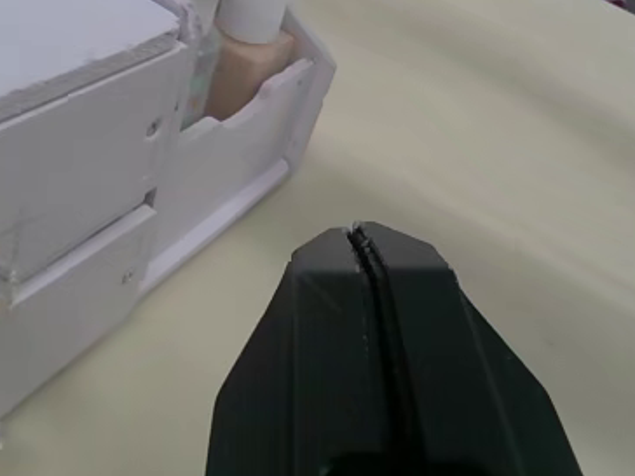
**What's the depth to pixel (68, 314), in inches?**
7.7 inches

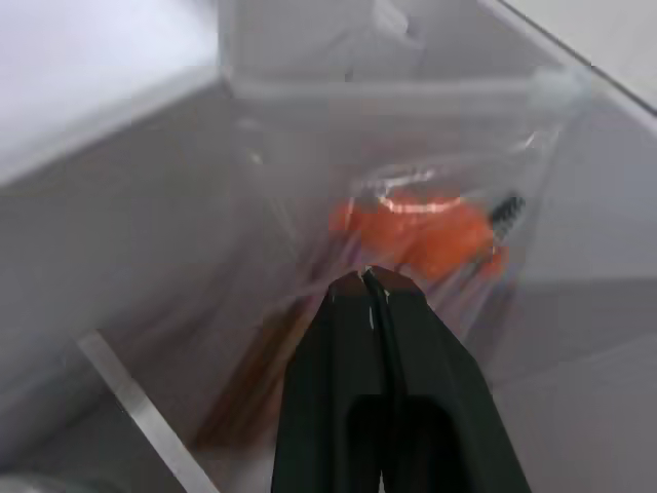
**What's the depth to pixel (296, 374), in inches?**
2.6 inches

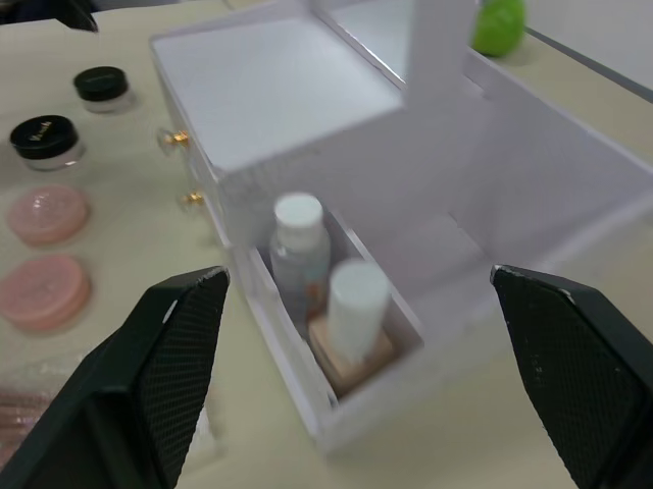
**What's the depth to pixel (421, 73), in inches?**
8.7 inches

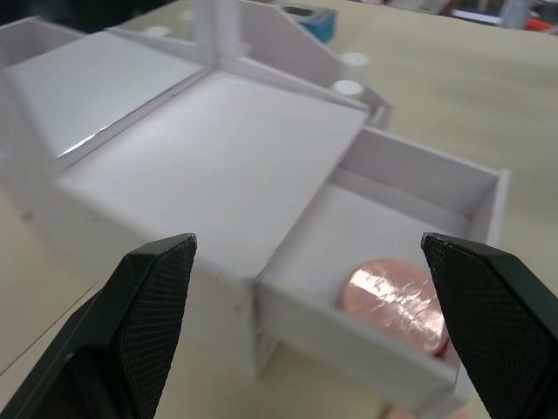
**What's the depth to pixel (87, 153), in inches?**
7.7 inches

